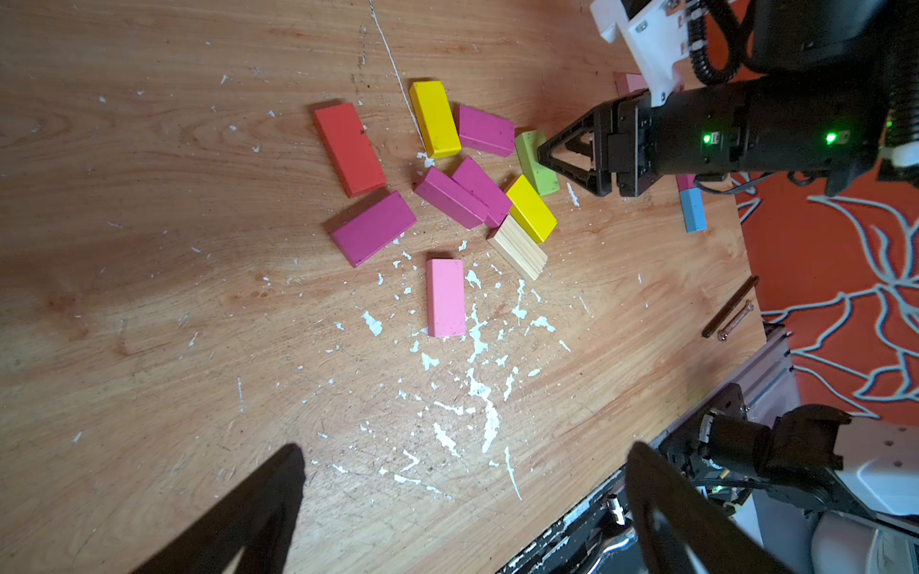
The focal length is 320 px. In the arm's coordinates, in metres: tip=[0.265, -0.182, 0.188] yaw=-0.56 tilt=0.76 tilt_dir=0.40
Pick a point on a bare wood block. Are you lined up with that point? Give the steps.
Bare wood block: pixel (509, 237)
Going straight down, the gripper lands at: (358, 377)
Offset right in the picture ≈ 0.127 m
Offset up in the picture ≈ 0.110 m
Picture right, in the arm's axes = (cos(yaw), sin(yaw)) = (cos(-0.56), sin(-0.56)) = (0.847, -0.531)
Picture up, in the arm's axes = (-sin(yaw), cos(yaw)) = (0.531, 0.847)
Move = offset right × picture right + offset up × picture up = 0.127 × (0.847, -0.531) + 0.110 × (0.531, 0.847) = (0.166, 0.026) m
New position = tip + move = (0.265, -0.182) + (0.166, 0.026) = (0.431, -0.156) m
Distance to move = √(0.166² + 0.026²) = 0.168 m
Lined up (within 0.02 m)? 0.168 ≥ 0.02, so no
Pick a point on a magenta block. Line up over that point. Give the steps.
Magenta block: pixel (387, 220)
Going straight down, the gripper lands at: (358, 377)
Offset right in the picture ≈ 0.014 m
Offset up in the picture ≈ 0.111 m
Picture right, in the arm's axes = (cos(yaw), sin(yaw)) = (cos(-0.56), sin(-0.56)) = (0.847, -0.531)
Picture up, in the arm's axes = (-sin(yaw), cos(yaw)) = (0.531, 0.847)
Move = offset right × picture right + offset up × picture up = 0.014 × (0.847, -0.531) + 0.111 × (0.531, 0.847) = (0.071, 0.087) m
New position = tip + move = (0.265, -0.182) + (0.071, 0.087) = (0.336, -0.095) m
Distance to move = √(0.071² + 0.087²) = 0.112 m
Lined up already (within 0.02 m)? 0.112 ≥ 0.02, so no
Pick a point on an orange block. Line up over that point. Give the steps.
Orange block: pixel (342, 132)
Going straight down, the gripper lands at: (358, 377)
Offset right in the picture ≈ -0.020 m
Offset up in the picture ≈ 0.168 m
Picture right, in the arm's axes = (cos(yaw), sin(yaw)) = (cos(-0.56), sin(-0.56)) = (0.847, -0.531)
Picture up, in the arm's axes = (-sin(yaw), cos(yaw)) = (0.531, 0.847)
Move = offset right × picture right + offset up × picture up = -0.020 × (0.847, -0.531) + 0.168 × (0.531, 0.847) = (0.072, 0.153) m
New position = tip + move = (0.265, -0.182) + (0.072, 0.153) = (0.337, -0.029) m
Distance to move = √(0.072² + 0.153²) = 0.169 m
Lined up already (within 0.02 m)? 0.169 ≥ 0.02, so no
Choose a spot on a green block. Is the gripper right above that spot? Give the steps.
Green block: pixel (543, 178)
Going straight down, the gripper lands at: (358, 377)
Offset right in the picture ≈ 0.172 m
Offset up in the picture ≈ 0.172 m
Picture right, in the arm's axes = (cos(yaw), sin(yaw)) = (cos(-0.56), sin(-0.56)) = (0.847, -0.531)
Picture up, in the arm's axes = (-sin(yaw), cos(yaw)) = (0.531, 0.847)
Move = offset right × picture right + offset up × picture up = 0.172 × (0.847, -0.531) + 0.172 × (0.531, 0.847) = (0.237, 0.054) m
New position = tip + move = (0.265, -0.182) + (0.237, 0.054) = (0.502, -0.128) m
Distance to move = √(0.237² + 0.054²) = 0.243 m
Lined up (within 0.02 m)? 0.243 ≥ 0.02, so no
